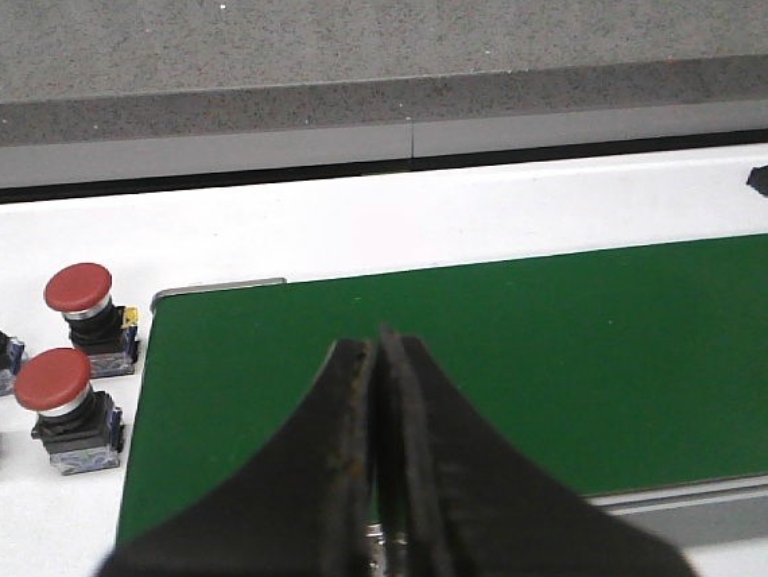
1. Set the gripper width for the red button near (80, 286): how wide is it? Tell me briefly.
The span of the red button near (80, 286) from edge to edge is 4 cm.
